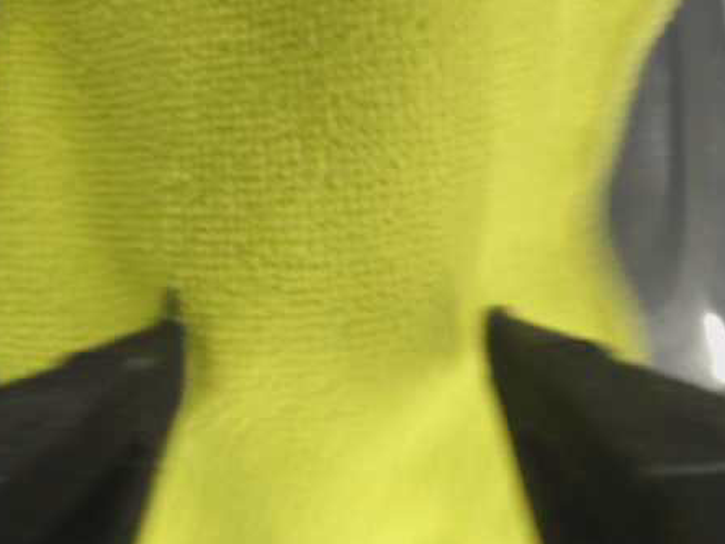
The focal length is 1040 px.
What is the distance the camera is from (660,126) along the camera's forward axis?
237mm

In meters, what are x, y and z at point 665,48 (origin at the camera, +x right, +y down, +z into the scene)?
(0.067, -0.049, 0.231)

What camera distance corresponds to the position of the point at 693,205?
0.243m

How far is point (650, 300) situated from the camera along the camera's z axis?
0.822 feet

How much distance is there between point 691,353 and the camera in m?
0.254

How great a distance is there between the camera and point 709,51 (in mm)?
230

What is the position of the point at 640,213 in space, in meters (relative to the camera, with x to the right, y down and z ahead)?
(0.065, -0.014, 0.244)

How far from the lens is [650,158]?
0.787 ft

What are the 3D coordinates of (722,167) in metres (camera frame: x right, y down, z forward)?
(0.083, -0.024, 0.240)

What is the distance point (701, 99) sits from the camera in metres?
0.234

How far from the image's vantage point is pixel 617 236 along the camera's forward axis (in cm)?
24.6

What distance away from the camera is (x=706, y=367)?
0.836ft
